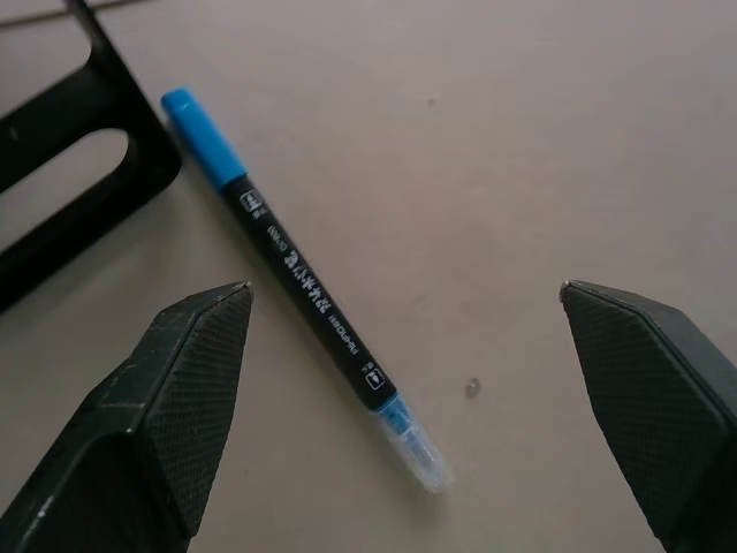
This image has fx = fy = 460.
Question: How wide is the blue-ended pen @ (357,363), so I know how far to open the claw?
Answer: That'd be about 0.011 metres.

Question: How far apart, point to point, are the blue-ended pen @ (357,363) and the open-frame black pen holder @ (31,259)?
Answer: About 0.107 metres, straight-line.

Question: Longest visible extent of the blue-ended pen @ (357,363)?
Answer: I'd say 0.160 metres.

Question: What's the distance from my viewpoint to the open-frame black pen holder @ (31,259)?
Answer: 0.140 metres, roughly.

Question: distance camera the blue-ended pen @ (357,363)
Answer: Approximately 0.148 metres.

